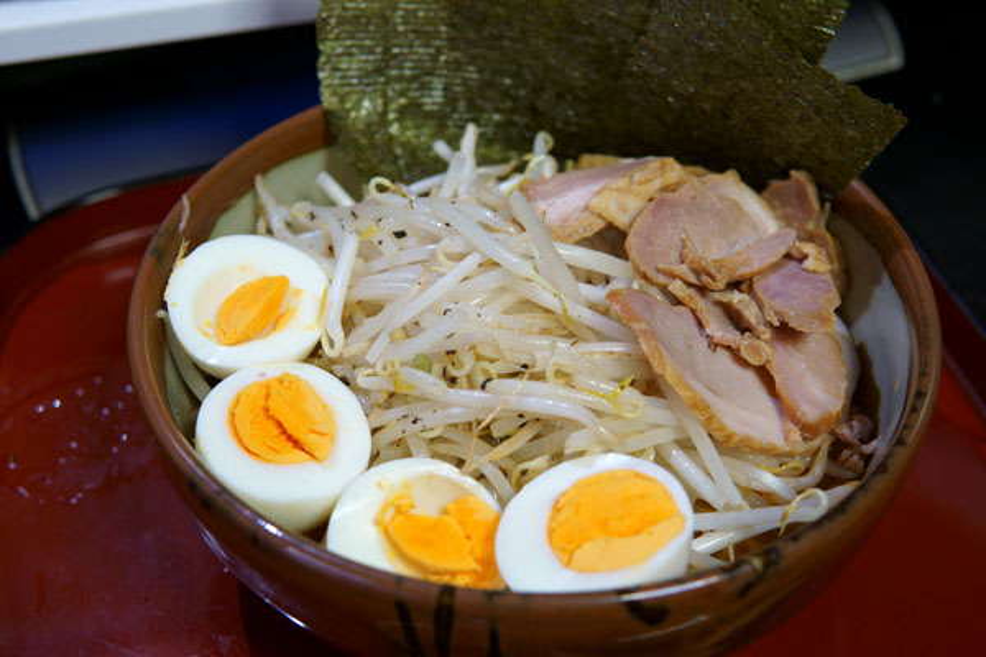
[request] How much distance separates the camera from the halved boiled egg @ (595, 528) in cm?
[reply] ~28.4 cm
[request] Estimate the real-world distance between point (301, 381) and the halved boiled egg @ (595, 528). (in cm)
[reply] ~8.1 cm
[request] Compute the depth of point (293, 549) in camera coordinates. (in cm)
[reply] ~27.2 cm
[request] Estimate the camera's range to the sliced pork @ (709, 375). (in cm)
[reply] ~32.2 cm
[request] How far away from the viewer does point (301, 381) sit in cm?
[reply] ~31.6 cm
